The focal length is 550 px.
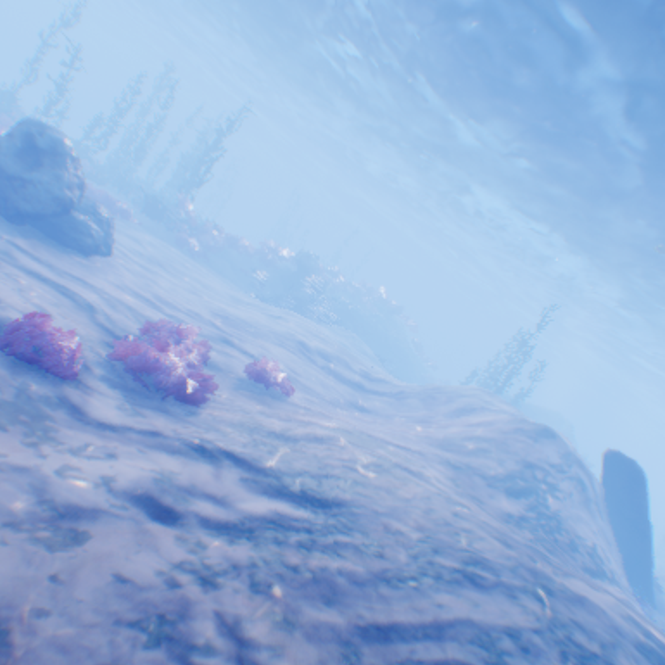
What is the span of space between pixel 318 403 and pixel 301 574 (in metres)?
7.93

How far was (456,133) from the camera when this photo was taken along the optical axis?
27864mm

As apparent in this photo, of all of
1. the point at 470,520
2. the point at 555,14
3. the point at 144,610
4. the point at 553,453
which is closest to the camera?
the point at 144,610

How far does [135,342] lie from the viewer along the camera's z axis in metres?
9.64

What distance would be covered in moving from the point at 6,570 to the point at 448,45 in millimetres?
21771

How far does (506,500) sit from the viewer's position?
9808 mm

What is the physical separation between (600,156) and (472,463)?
15.3m

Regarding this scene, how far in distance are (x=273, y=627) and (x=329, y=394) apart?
35.4ft

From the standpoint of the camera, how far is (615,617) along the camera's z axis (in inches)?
243

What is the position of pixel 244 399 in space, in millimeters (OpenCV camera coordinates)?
(-1655, 1272, 10423)

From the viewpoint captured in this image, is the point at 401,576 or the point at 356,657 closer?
the point at 356,657

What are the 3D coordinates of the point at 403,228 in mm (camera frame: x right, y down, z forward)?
(8423, -12256, 65441)

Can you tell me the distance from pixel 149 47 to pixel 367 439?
6945cm

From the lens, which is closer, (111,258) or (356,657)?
(356,657)

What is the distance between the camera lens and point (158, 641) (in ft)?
12.6

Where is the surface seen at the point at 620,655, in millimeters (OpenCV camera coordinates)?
(2800, 3133, 5348)

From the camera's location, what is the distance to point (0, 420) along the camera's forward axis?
225 inches

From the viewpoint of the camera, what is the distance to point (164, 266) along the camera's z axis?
1972 centimetres

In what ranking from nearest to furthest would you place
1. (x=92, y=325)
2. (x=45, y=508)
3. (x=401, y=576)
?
(x=45, y=508)
(x=401, y=576)
(x=92, y=325)

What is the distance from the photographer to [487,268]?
54166 mm

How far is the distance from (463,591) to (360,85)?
29950 millimetres

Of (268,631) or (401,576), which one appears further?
(401,576)

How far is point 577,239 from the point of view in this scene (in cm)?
3037
